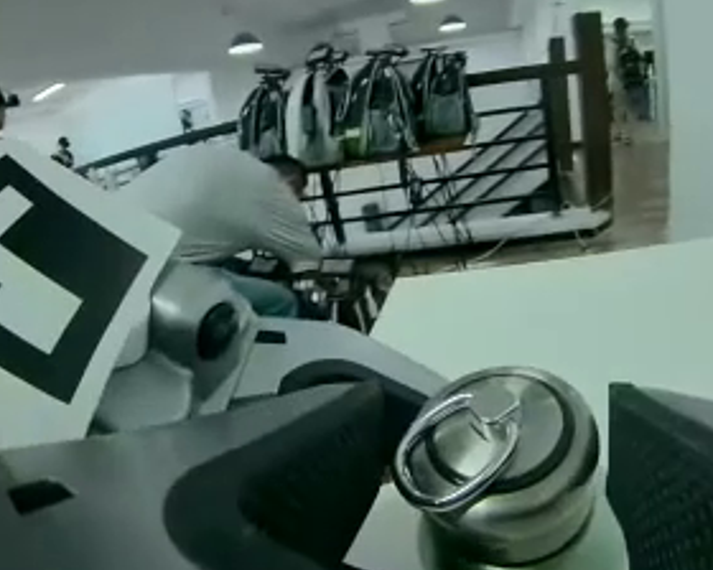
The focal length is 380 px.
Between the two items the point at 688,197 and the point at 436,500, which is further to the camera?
the point at 688,197

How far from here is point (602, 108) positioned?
162.2 cm

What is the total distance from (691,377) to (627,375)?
4.9 centimetres

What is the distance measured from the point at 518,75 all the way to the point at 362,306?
1.487m

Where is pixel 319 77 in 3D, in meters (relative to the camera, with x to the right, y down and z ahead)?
(-0.195, -0.848, 1.508)

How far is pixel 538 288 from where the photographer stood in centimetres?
37.8

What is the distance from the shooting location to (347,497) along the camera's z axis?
93 millimetres

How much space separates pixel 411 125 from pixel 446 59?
453 mm

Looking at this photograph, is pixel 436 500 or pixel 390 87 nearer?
pixel 436 500

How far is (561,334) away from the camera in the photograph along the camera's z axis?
1.026 feet

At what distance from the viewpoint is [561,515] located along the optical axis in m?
0.086

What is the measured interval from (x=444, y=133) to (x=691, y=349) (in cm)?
164.5

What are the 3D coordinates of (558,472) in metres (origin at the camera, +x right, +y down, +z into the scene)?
(0.046, 0.049, 0.085)

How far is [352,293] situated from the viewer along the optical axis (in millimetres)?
1257

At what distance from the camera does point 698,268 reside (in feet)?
0.991

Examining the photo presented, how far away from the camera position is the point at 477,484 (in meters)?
0.087

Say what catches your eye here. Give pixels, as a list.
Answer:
- metal ring-top lid (492, 461)
